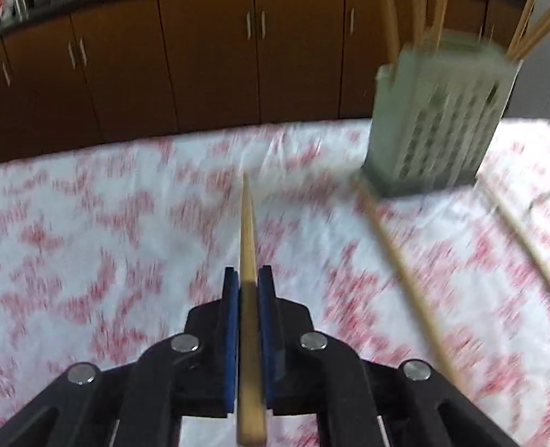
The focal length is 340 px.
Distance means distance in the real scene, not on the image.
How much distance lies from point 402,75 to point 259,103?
1.294 metres

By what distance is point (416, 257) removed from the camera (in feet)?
0.835

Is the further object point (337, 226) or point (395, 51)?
point (337, 226)

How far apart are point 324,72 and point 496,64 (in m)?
1.275

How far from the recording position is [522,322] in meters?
0.203

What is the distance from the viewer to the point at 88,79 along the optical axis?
1180 mm

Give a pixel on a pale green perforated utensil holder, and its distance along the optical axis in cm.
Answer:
[435,124], 24.9 cm

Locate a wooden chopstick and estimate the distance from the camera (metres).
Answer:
(248, 238), 0.148 metres

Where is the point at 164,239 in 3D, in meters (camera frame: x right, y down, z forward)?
(-0.091, 0.014, 0.267)

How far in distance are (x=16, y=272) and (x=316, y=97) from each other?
1434mm

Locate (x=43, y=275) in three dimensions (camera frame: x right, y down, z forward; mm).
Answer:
(-194, 48, 233)

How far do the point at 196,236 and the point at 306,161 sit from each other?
14.3 cm

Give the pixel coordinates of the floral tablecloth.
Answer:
(59, 276)

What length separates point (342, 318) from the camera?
0.720 feet

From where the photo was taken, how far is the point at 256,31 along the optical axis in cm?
118.9

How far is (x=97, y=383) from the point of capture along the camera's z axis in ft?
0.201

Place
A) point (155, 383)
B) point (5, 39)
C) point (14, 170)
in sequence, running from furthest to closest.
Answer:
point (5, 39)
point (14, 170)
point (155, 383)

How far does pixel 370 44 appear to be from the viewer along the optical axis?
1.291 metres

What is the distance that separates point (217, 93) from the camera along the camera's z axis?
135.7 cm

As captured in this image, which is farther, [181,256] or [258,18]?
[258,18]
